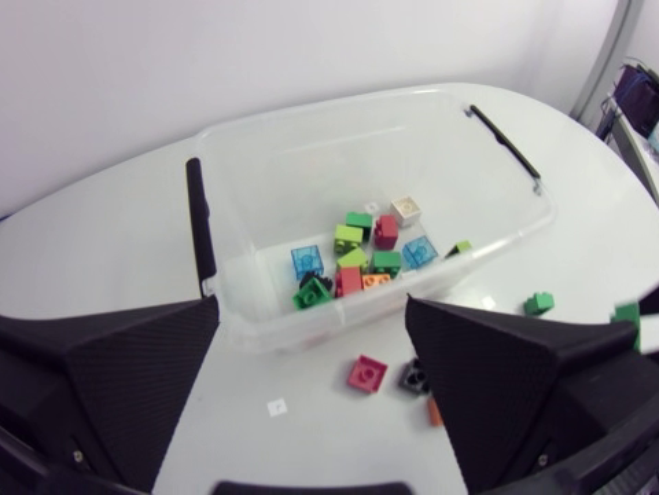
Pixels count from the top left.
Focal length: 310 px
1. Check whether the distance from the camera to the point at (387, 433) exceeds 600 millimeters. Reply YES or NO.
NO
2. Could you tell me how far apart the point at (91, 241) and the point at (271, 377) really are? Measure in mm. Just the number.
343
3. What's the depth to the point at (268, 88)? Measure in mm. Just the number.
502
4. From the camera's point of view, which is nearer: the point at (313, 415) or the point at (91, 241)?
point at (313, 415)
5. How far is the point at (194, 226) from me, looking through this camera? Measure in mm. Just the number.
188
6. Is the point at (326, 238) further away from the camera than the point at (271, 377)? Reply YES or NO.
YES
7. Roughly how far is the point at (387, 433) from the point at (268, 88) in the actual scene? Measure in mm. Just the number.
557
